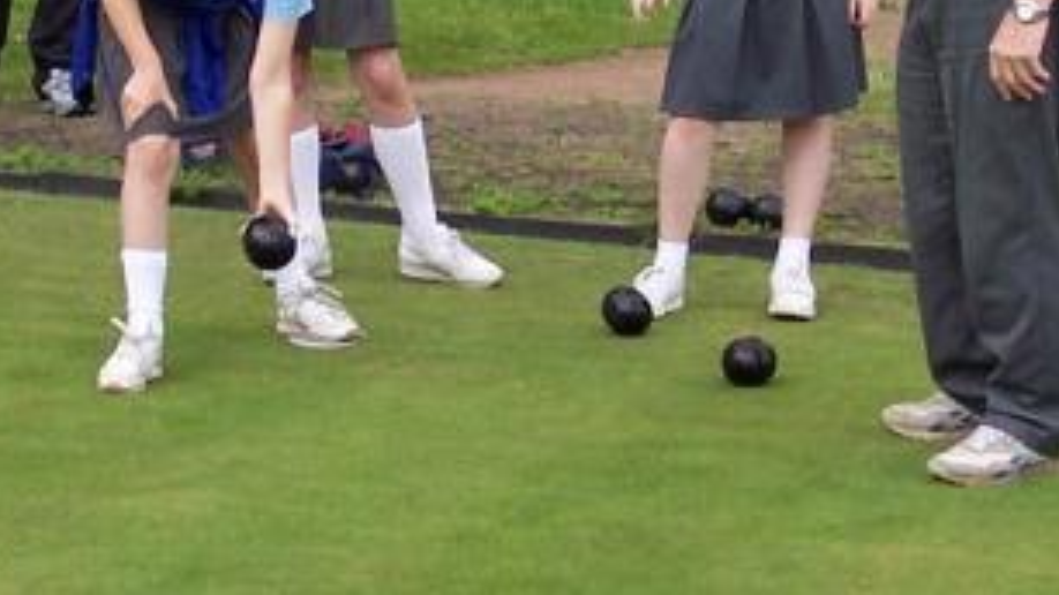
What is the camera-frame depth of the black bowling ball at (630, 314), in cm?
824.2
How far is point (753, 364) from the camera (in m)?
7.578
